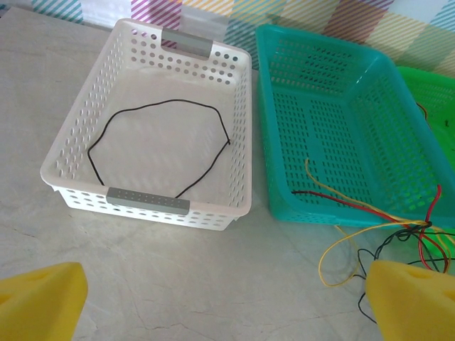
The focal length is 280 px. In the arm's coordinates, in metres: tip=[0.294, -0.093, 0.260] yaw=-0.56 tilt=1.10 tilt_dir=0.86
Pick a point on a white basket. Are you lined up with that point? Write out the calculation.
White basket: pixel (149, 206)
Going straight down, the gripper lands at: (158, 340)
Offset right in the image ≈ -0.029 m
Offset up in the image ≈ 0.107 m
Image right, in the arm's axes = (cos(yaw), sin(yaw)) = (cos(-0.56), sin(-0.56)) = (0.847, -0.531)
Image up, in the arm's axes = (-sin(yaw), cos(yaw)) = (0.531, 0.847)
Move = offset right × image right + offset up × image up = -0.029 × (0.847, -0.531) + 0.107 × (0.531, 0.847) = (0.032, 0.106) m
Target = tip + move = (0.294, -0.093) + (0.032, 0.106) = (0.326, 0.013) m
Distance to move = √(0.032² + 0.106²) = 0.111 m
Lined up (within 0.02 m)? 0.111 ≥ 0.02, so no
